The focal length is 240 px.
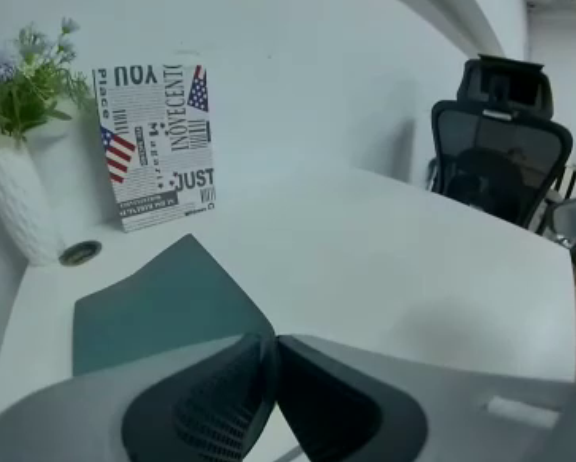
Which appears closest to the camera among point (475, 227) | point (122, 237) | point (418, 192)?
point (122, 237)

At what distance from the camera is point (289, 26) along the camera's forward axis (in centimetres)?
41.9

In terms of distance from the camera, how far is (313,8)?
0.429 metres

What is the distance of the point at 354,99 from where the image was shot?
62.7 cm

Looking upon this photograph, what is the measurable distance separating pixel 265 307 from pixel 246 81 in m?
0.423

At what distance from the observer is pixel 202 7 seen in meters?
0.306

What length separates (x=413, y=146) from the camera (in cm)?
95.6

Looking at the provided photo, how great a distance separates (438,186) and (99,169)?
1.204m

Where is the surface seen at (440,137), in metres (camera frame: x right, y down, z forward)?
(0.619, -0.369, 0.850)

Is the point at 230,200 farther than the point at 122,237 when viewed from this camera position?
Yes

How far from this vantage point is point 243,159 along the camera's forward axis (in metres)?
0.495

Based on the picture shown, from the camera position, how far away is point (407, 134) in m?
0.881

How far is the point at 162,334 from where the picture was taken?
0.576 feet

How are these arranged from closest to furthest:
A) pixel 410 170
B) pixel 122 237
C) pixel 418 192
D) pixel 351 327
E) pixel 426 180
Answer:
pixel 351 327 < pixel 122 237 < pixel 418 192 < pixel 410 170 < pixel 426 180

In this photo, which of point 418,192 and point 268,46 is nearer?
point 268,46

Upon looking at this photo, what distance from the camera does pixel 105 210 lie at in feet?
1.142

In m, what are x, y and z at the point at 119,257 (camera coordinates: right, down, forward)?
(-0.235, 0.040, 0.289)

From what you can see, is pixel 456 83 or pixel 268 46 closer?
pixel 268 46

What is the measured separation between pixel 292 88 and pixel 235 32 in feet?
0.576

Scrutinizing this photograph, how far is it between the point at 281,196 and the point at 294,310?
30.7cm

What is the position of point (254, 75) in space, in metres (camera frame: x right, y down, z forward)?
(-0.063, -0.315, 0.427)

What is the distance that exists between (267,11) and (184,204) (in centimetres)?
42.3

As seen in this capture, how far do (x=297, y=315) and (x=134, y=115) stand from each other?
0.344m
